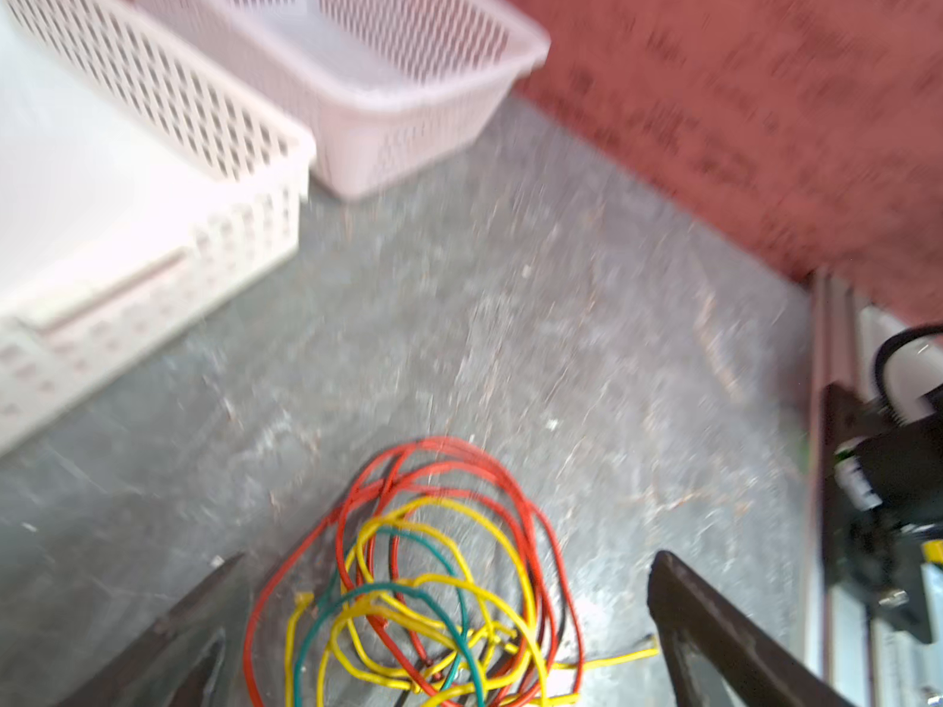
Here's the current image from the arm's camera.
how far do the fingers have to go forward to get to the white basket seen at x=68, y=237
Report lengths in centimeters. Just the number.
19.0

In order to align with the white basket seen at x=68, y=237, should the arm translate left or right?
left

